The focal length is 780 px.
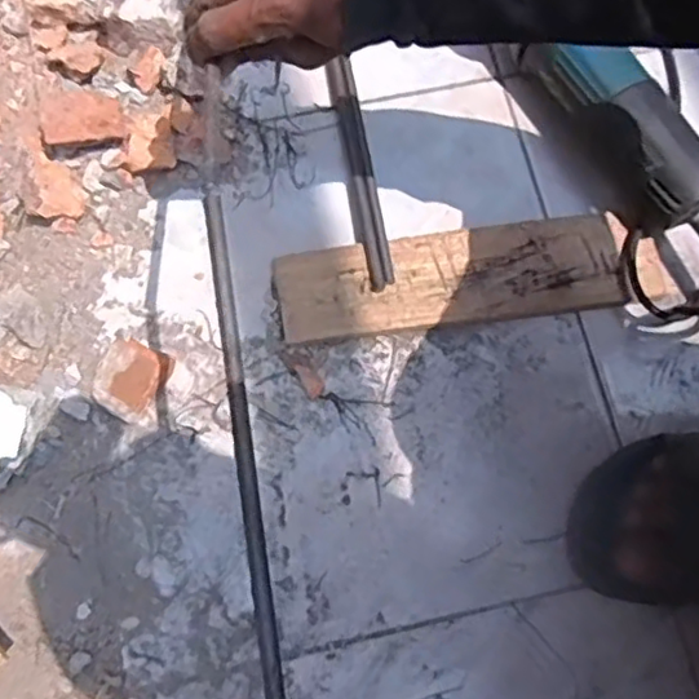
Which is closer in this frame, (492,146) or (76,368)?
(76,368)

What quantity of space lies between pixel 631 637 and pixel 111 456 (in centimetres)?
37.7

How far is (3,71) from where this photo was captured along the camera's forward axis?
23.96 inches

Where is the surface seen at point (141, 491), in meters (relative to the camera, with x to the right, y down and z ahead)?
(-0.148, 0.101, 0.553)

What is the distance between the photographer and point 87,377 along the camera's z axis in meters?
0.567

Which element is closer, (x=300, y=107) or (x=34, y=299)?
(x=34, y=299)

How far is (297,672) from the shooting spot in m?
0.530

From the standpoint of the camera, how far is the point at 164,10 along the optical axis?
591 mm

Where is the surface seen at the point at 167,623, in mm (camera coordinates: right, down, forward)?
(-123, 185, 531)

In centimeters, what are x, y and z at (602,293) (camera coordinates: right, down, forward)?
(19.0, -4.2, 59.4)

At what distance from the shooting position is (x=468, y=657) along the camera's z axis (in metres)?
0.539

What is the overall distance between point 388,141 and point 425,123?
35 mm

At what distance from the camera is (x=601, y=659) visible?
21.23 inches

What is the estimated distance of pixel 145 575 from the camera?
21.17 inches

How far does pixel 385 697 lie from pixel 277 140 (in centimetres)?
41.7

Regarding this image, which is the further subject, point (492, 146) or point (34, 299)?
point (492, 146)

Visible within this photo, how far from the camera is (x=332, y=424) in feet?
1.871

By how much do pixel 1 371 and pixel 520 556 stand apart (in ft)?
1.313

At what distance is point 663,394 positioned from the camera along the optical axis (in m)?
0.590

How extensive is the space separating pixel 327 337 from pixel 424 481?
4.88 inches

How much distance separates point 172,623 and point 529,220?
15.47 inches
